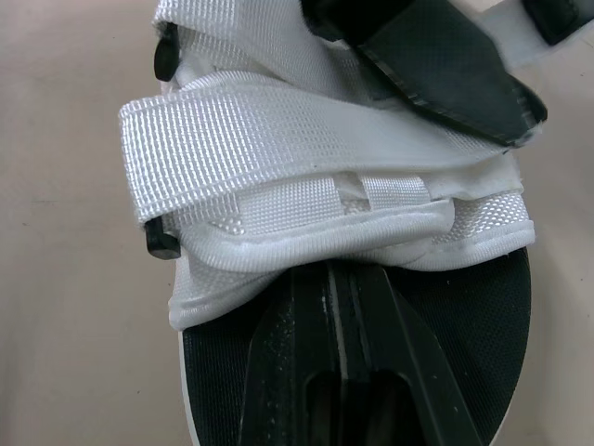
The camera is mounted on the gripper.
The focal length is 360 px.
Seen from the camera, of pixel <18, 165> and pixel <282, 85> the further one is pixel <18, 165>.
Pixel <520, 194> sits 0.09 m from the camera.
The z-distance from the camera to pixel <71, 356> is 0.09 m.
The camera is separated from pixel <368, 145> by 0.08 m.
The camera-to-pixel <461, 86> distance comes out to 0.09 m.
